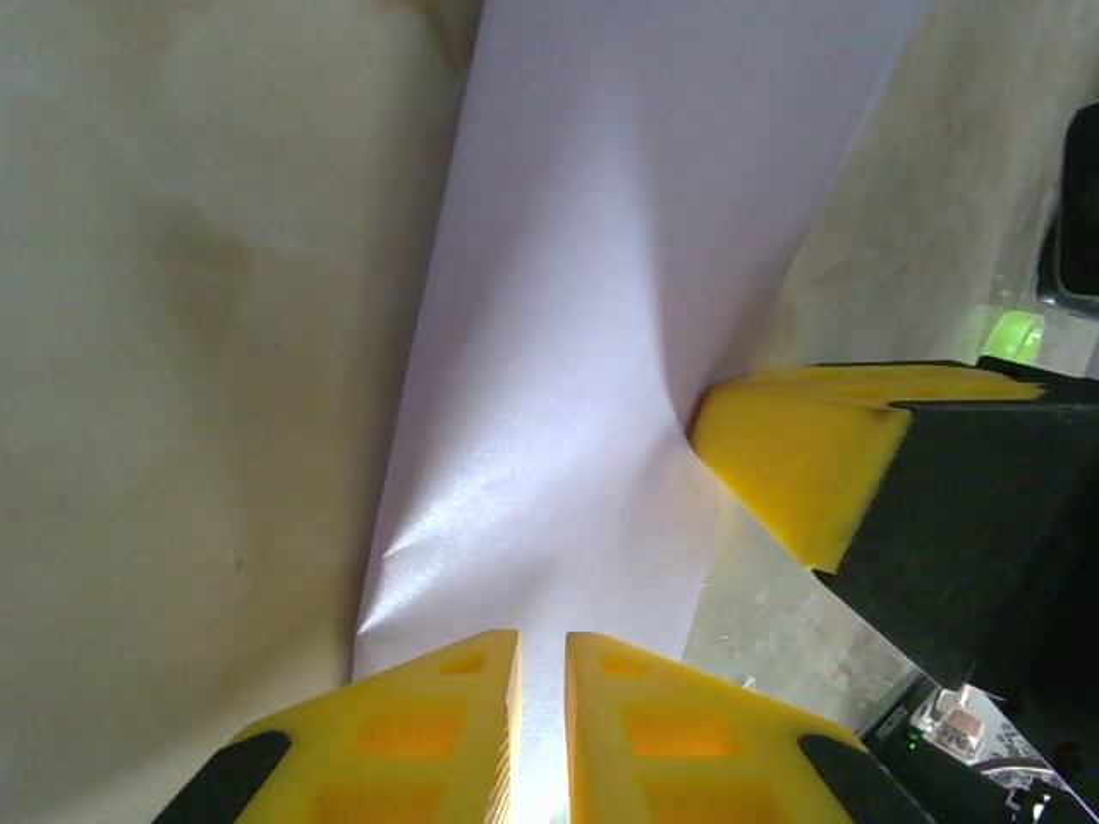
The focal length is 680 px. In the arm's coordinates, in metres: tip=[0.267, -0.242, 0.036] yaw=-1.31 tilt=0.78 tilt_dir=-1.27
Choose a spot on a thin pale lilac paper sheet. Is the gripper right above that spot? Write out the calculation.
Thin pale lilac paper sheet: at (649, 150)
Where the gripper would land: (442, 587)
Offset right in the image: about 0.043 m
Offset up in the image: about 0.064 m
Image right, in the arm's axes = (cos(yaw), sin(yaw)) = (cos(-1.31), sin(-1.31)) = (0.258, -0.966)
Image up, in the arm's axes = (-sin(yaw), cos(yaw)) = (0.966, 0.258)
Move = offset right * image right + offset up * image up = 0.043 * (0.258, -0.966) + 0.064 * (0.966, 0.258) = (0.073, -0.025) m
Target = tip + move = (0.267, -0.242) + (0.073, -0.025) = (0.340, -0.267) m
Length of the move = sqrt(0.073^2 + (-0.025)^2) = 0.077 m
Lined up (within 0.02 m)? 0.077 >= 0.02, so no
